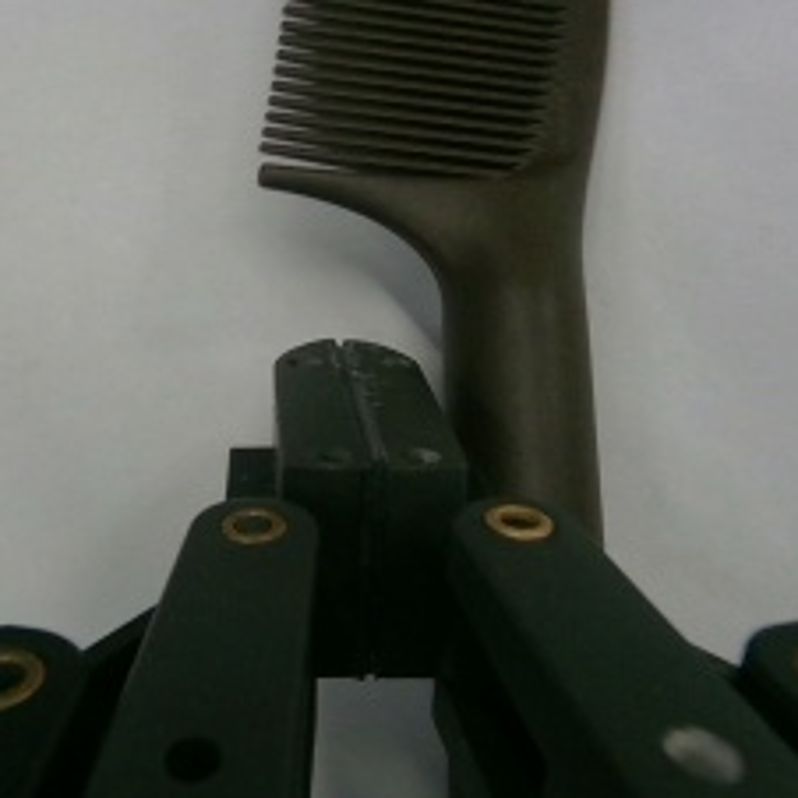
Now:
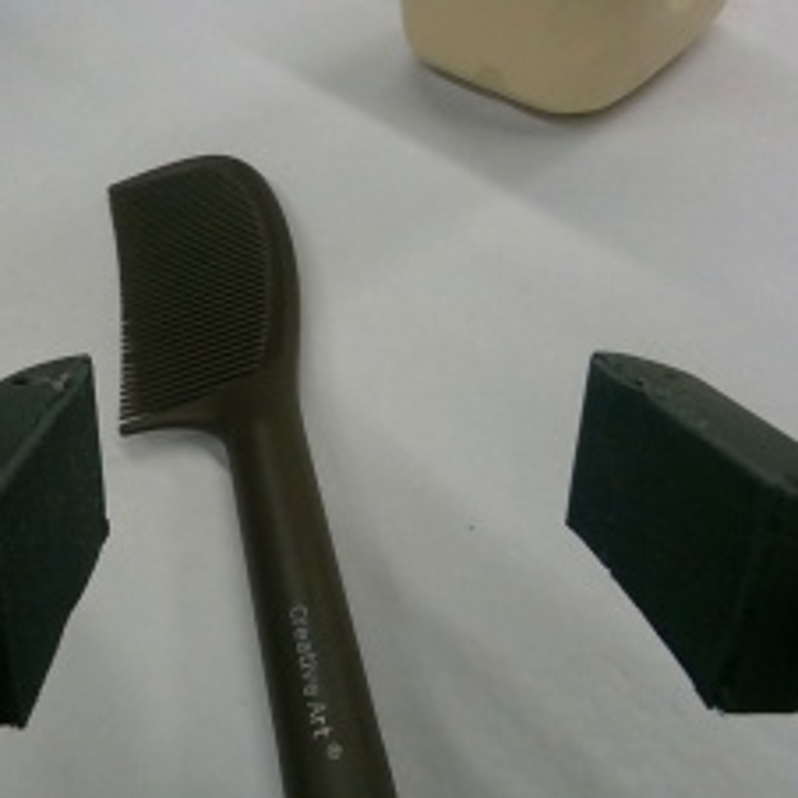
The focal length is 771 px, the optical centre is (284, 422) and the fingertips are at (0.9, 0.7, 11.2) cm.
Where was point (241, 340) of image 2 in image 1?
[500, 111]
